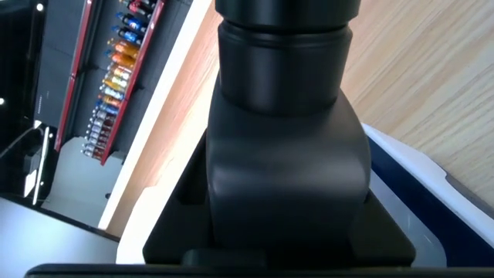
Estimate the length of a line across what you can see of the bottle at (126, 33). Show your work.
Physical size ≈ 22.1 cm
Edge pixels: (113, 26), (141, 42)
Apparent size = √((141 - 113)² + (42 - 26)²) = 32 px
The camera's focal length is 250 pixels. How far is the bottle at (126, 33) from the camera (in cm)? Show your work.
Distance = focal length · physical size / apparent size = 250 · 22.1 / 32 = 172.7 cm
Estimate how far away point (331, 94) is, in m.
0.065
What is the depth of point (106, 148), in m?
2.170
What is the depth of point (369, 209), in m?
0.080
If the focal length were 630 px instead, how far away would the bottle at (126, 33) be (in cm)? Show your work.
Distance = focal length · physical size / apparent size = 630 · 22.1 / 32 = 435.1 cm
